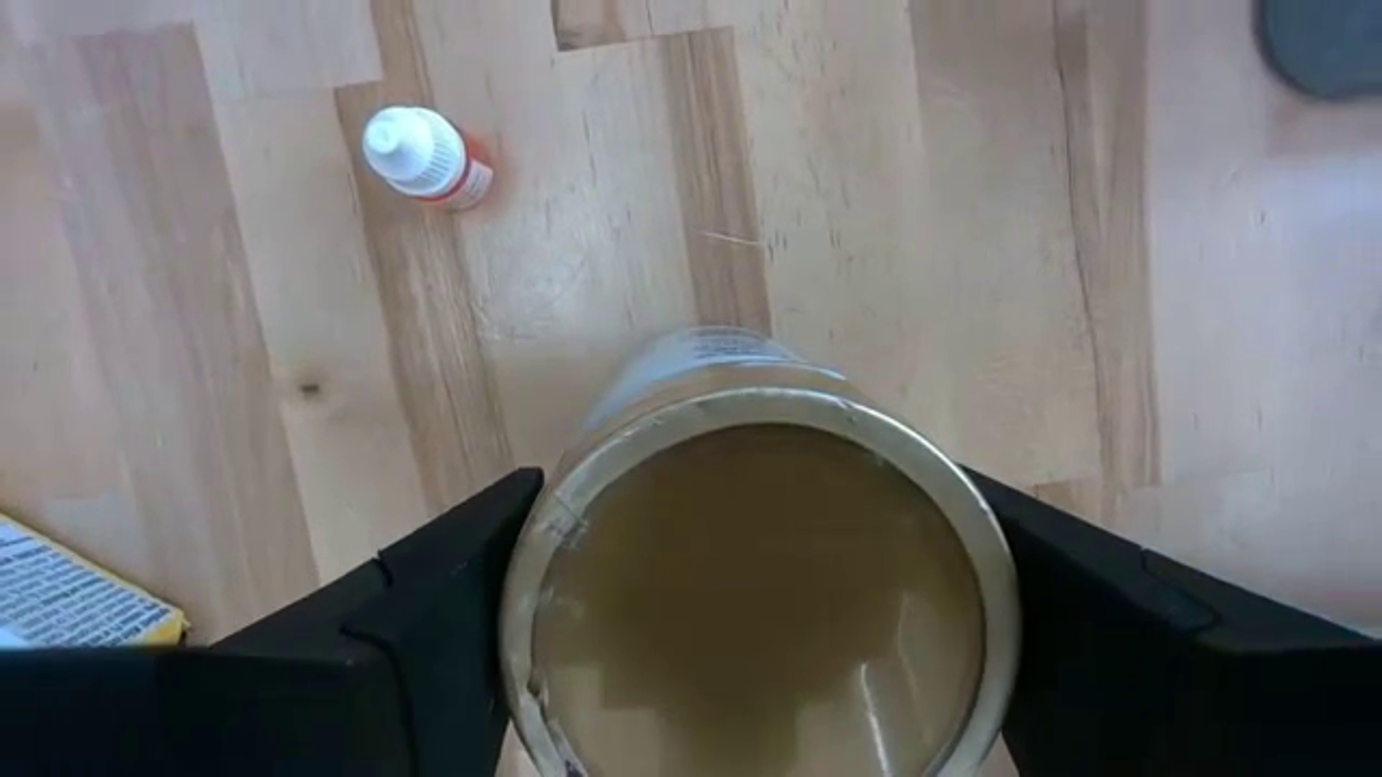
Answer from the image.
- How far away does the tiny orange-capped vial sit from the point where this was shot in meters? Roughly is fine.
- 0.14 m
